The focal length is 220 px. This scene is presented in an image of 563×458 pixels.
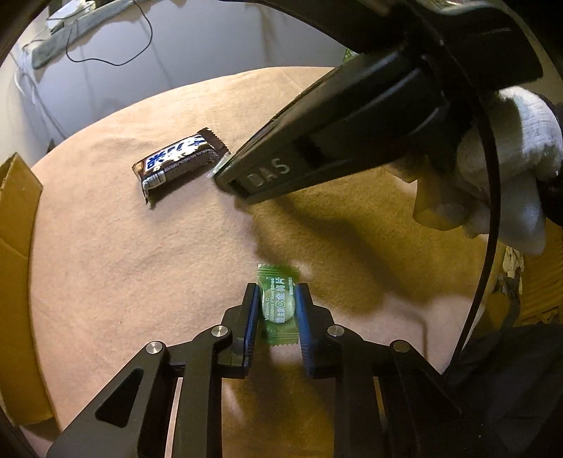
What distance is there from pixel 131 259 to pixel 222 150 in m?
0.112

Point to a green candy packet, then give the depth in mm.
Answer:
[280,307], 110 mm

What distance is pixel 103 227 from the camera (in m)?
0.133

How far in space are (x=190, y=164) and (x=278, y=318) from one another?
131 millimetres

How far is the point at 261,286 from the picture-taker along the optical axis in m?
0.116

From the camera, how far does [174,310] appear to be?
11.7 cm

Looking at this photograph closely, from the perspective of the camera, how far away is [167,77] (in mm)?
494

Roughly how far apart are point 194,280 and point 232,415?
87mm

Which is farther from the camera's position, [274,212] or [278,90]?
[278,90]

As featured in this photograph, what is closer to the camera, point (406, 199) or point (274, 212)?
point (274, 212)

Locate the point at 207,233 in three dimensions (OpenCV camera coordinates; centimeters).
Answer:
(-4.9, -0.4, 14.1)

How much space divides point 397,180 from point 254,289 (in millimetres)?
181

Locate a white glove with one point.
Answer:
(510,159)

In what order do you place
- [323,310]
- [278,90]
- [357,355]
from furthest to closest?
[278,90] > [323,310] > [357,355]

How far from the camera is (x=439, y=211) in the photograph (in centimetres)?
7.3

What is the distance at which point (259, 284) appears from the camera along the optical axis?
0.386 feet

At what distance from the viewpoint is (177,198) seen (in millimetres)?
151

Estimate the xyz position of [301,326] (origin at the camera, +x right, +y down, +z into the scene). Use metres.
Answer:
(0.009, 0.038, 0.087)

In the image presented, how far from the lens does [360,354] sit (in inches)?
2.44
